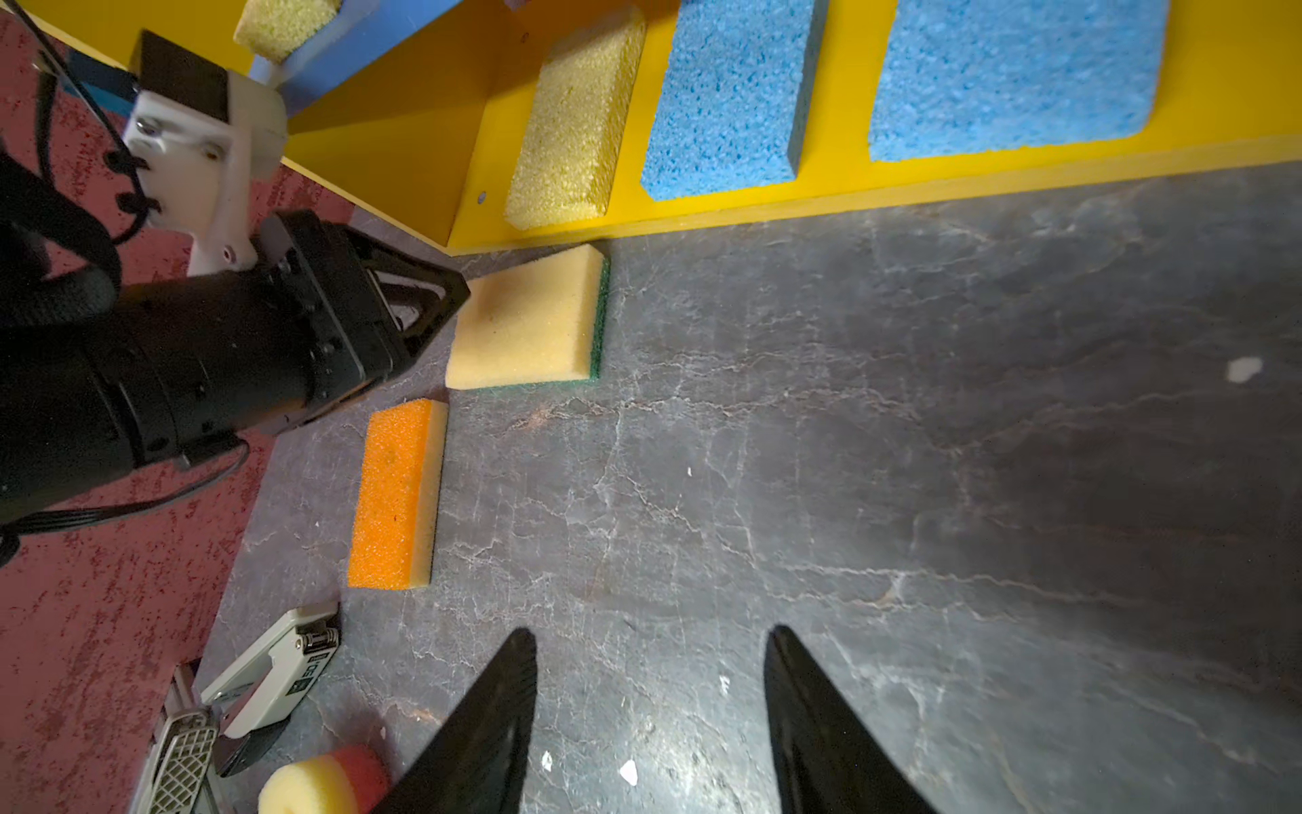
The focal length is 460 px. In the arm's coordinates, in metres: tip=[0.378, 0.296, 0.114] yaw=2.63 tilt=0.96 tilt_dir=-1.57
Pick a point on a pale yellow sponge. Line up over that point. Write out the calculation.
Pale yellow sponge: at (268, 29)
Spot straight below the gripper: (795, 618)
Error right in the image ≈ -0.148 m
Error up in the image ≈ 0.217 m
Image right, in the arm's axes = (cos(yaw), sin(yaw)) = (cos(2.63), sin(2.63)) = (-0.872, 0.490)
Image up, in the arm's axes = (-sin(yaw), cos(yaw)) = (-0.490, -0.872)
Move = error right · image right + error up · image up = -0.148 · (-0.872, 0.490) + 0.217 · (-0.490, -0.872) = (0.023, -0.262) m
New position = tip + move = (0.378, 0.296) + (0.023, -0.262) = (0.401, 0.034) m
Distance to move = √(0.023² + (-0.262)²) = 0.263 m
Lined up to begin with (within 0.02 m)? 0.263 ≥ 0.02, so no
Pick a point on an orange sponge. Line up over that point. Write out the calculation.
Orange sponge: at (390, 557)
Spot straight below the gripper: (795, 618)
Error right in the image ≈ -0.248 m
Error up in the image ≈ 0.020 m
Image right, in the arm's axes = (cos(yaw), sin(yaw)) = (cos(2.63), sin(2.63)) = (-0.872, 0.490)
Image up, in the arm's axes = (-sin(yaw), cos(yaw)) = (-0.490, -0.872)
Move = error right · image right + error up · image up = -0.248 · (-0.872, 0.490) + 0.020 · (-0.490, -0.872) = (0.206, -0.139) m
New position = tip + move = (0.378, 0.296) + (0.206, -0.139) = (0.584, 0.157) m
Distance to move = √(0.206² + (-0.139)²) = 0.249 m
Lined up to begin with (within 0.02 m)? 0.249 ≥ 0.02, so no
